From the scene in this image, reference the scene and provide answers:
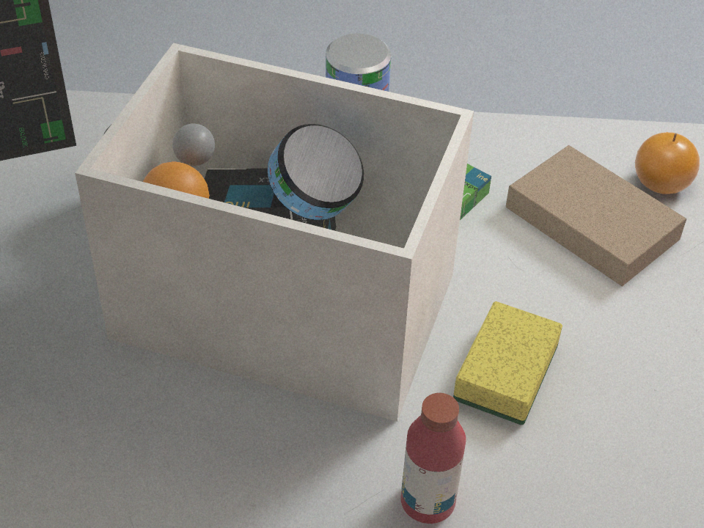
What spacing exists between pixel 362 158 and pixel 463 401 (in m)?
0.254

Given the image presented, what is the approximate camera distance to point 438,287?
44.54 inches

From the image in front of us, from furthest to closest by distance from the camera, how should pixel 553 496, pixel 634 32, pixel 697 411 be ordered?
pixel 634 32 > pixel 697 411 > pixel 553 496

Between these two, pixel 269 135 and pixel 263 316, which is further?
pixel 269 135

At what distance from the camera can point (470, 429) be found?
1.080 metres

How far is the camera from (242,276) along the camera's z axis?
3.312 feet

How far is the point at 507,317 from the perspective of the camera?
113.2 cm

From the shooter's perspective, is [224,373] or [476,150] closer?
[224,373]

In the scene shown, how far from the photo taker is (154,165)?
1.123m

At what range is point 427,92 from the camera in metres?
2.572

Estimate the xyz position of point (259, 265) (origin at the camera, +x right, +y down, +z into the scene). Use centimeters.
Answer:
(-8.0, 0.2, 99.2)

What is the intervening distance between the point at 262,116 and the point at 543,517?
1.520 feet

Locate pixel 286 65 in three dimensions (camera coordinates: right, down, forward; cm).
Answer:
(-14.9, -45.1, 262.6)

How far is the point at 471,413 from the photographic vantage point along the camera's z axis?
109.2cm

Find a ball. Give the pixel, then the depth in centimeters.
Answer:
[193,144], 106.9 centimeters

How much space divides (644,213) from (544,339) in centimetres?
21.9

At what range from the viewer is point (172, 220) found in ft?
3.239

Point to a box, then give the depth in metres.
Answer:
(595,214), 1.237 metres

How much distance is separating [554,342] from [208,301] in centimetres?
33.5
